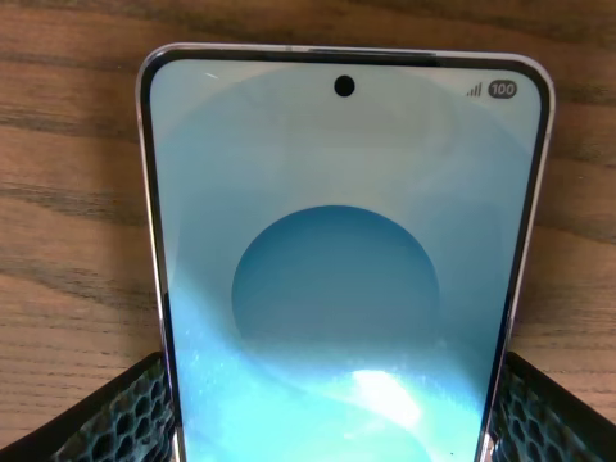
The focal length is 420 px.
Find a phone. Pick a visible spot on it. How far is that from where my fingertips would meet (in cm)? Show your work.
Where the fingertips would meet: pixel (322, 379), depth ≈ 9.5 cm
Phone: pixel (344, 159), depth ≈ 7.3 cm
Forward = object depth - fingertip depth = 7.3 - 9.5 = -2.2 cm
Right of the fingertips ≈ 0.4 cm
Down from the fingertips ≈ -4.6 cm
Straight-line distance = √(forward² + right² + down²) = √((-2.2)² + 0.4² + (-4.6)²) = 5.1 cm
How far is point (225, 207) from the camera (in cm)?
7.7
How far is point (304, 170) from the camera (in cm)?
7.4
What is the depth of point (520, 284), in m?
0.08
